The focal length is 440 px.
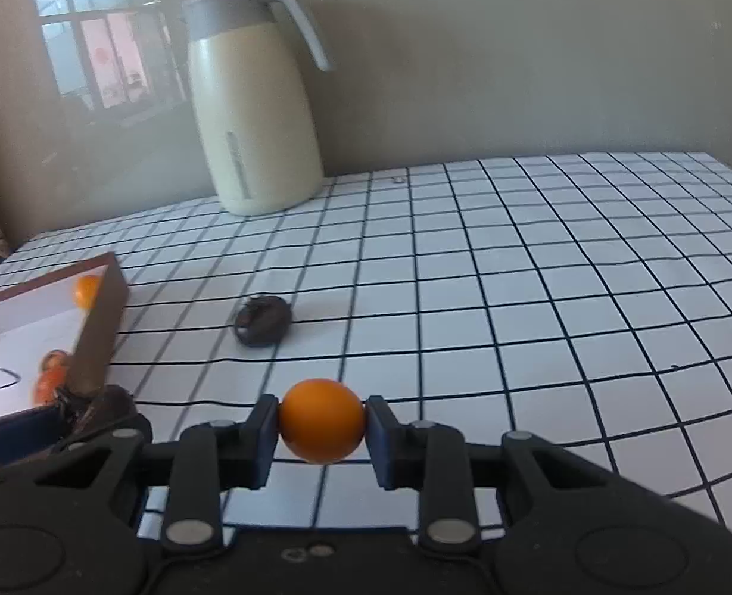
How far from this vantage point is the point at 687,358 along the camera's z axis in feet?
0.708

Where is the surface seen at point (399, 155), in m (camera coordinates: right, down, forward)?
(0.045, -0.185, 0.559)

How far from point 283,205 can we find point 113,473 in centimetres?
44.1

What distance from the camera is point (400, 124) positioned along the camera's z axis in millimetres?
536

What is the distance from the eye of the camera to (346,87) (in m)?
0.513

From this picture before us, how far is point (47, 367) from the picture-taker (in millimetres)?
253

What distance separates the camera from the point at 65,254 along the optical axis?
1.685 feet

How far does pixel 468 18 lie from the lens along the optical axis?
0.455 m

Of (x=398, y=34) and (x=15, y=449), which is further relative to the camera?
(x=398, y=34)

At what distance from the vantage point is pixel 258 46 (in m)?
0.399

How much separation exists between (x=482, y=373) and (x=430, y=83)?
40.5 centimetres

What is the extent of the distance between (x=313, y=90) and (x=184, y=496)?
0.541 meters

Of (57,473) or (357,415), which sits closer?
(57,473)

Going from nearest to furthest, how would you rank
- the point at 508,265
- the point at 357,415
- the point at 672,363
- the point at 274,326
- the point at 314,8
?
the point at 357,415 → the point at 672,363 → the point at 274,326 → the point at 508,265 → the point at 314,8

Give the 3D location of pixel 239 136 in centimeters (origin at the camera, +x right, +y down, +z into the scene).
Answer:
(-13.1, -17.1, 43.5)

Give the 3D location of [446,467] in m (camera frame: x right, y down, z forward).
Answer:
(0.015, 0.031, 0.078)

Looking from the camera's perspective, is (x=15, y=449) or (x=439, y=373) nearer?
(x=15, y=449)

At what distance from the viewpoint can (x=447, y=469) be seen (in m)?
0.077

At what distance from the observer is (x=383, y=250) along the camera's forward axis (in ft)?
1.243

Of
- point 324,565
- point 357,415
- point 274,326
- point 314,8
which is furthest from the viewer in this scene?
point 314,8

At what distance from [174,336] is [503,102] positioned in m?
0.468

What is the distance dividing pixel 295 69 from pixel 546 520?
1.611 feet

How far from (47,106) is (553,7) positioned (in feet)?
2.456
